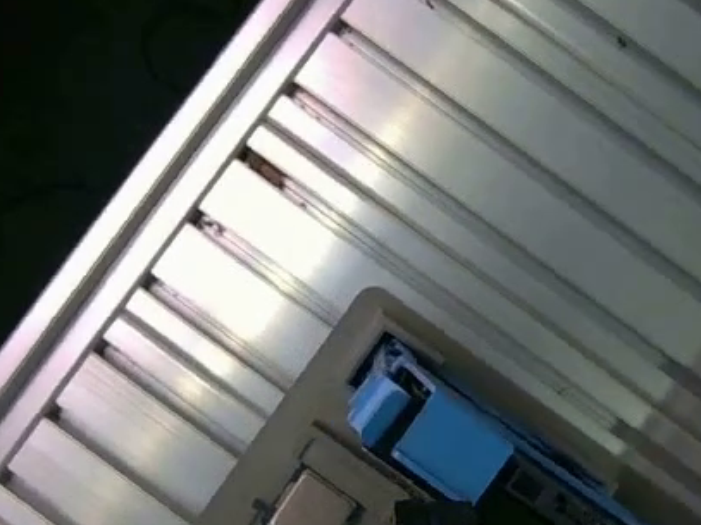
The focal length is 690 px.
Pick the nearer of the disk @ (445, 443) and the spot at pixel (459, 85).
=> The disk @ (445, 443).
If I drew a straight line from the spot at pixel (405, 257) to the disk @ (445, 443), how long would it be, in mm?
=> 171 millimetres.
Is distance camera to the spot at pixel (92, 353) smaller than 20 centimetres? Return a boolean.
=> False
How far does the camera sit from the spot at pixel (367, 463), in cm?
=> 32.1 centimetres.
